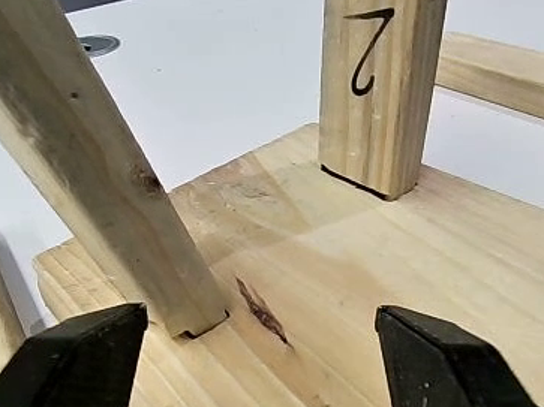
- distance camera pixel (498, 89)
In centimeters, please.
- In this image, the depth of pixel (498, 89) is roughly 28.0cm.
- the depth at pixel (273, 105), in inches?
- Seen from the camera, pixel (273, 105) lies at a depth of 12.0in.
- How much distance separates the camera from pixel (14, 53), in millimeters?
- In this image, the depth of pixel (14, 53) is roughly 85mm.
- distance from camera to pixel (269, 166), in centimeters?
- In this image, the depth of pixel (269, 166) is roughly 19.1cm.
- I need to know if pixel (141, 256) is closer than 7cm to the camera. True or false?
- False
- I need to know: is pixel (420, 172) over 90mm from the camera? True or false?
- True
